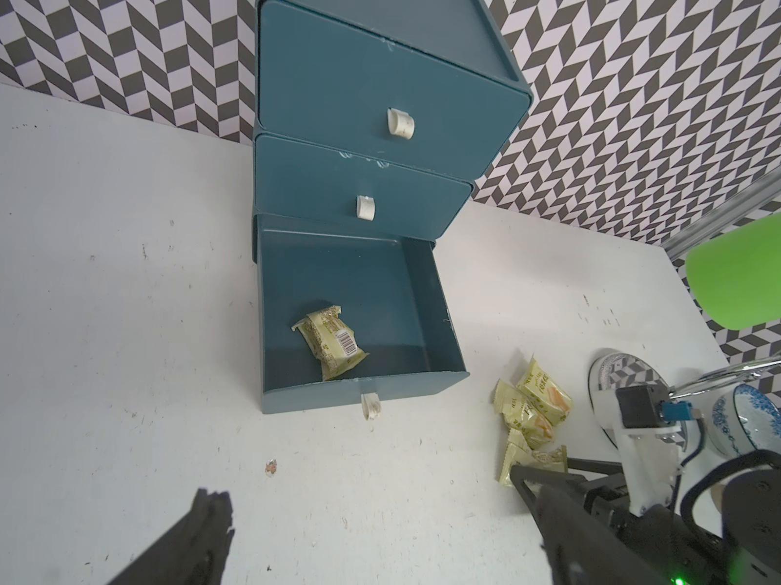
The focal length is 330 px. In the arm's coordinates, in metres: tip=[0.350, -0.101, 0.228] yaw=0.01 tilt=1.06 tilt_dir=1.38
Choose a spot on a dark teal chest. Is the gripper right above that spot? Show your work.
Dark teal chest: at (378, 87)
Going straight down, the gripper lands at: (275, 517)
Gap right in the image ~ 0.012 m
Gap up in the image ~ 0.227 m
Image right, in the arm's axes = (cos(yaw), sin(yaw)) = (cos(0.01), sin(0.01)) = (1.000, 0.010)
Image up, in the arm's axes = (-sin(yaw), cos(yaw)) = (-0.010, 1.000)
Move = gap right * image right + gap up * image up = 0.012 * (1.000, 0.010) + 0.227 * (-0.010, 1.000) = (0.010, 0.227) m
Goal = tip + move = (0.350, -0.101) + (0.010, 0.227) = (0.360, 0.126) m
Length of the move = sqrt(0.010**2 + 0.227**2) = 0.227 m
Lined up (within 0.02 m)? 0.227 >= 0.02, so no
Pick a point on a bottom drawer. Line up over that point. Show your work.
Bottom drawer: at (434, 314)
Going straight down, the gripper lands at: (275, 517)
Gap right in the image ~ 0.145 m
Gap up in the image ~ 0.183 m
Image right, in the arm's axes = (cos(yaw), sin(yaw)) = (cos(0.01), sin(0.01)) = (1.000, 0.010)
Image up, in the arm's axes = (-sin(yaw), cos(yaw)) = (-0.010, 1.000)
Move = gap right * image right + gap up * image up = 0.145 * (1.000, 0.010) + 0.183 * (-0.010, 1.000) = (0.143, 0.184) m
Goal = tip + move = (0.350, -0.101) + (0.143, 0.184) = (0.493, 0.083) m
Length of the move = sqrt(0.143**2 + 0.184**2) = 0.233 m
Lined up to begin with (within 0.02 m)? 0.233 >= 0.02, so no
